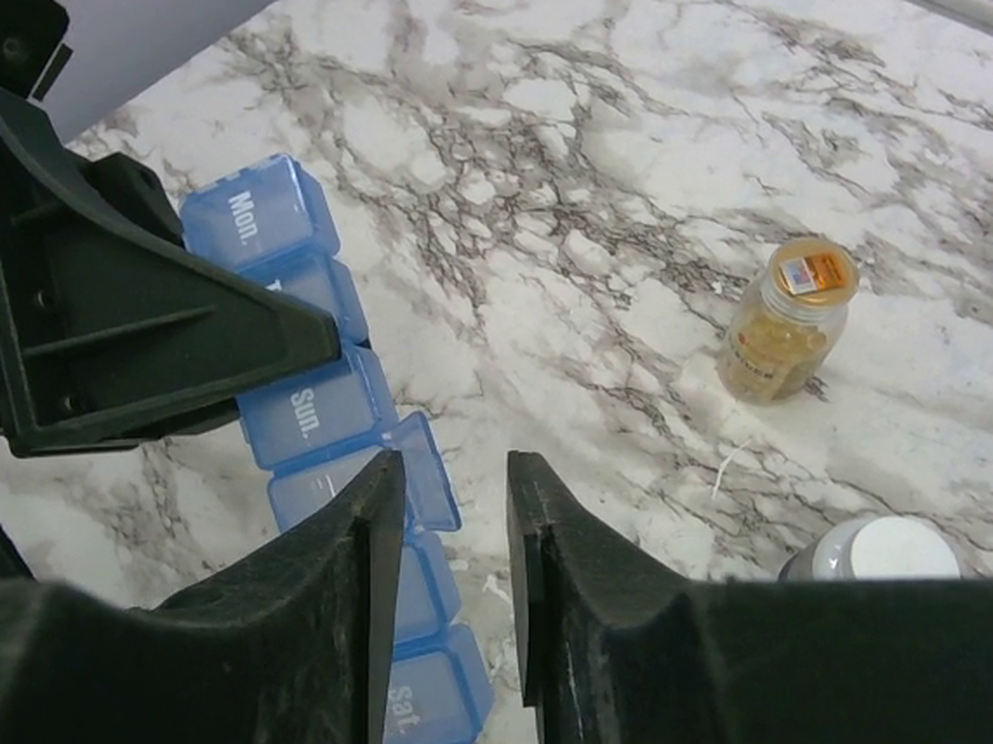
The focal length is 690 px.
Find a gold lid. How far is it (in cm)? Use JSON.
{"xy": [814, 272], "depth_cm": 30.5}
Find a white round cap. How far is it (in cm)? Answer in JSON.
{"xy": [894, 546], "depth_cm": 25.8}
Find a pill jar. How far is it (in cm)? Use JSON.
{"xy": [790, 317], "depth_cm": 31.0}
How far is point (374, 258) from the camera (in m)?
0.45
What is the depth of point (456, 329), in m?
0.42
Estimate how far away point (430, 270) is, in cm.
44.4
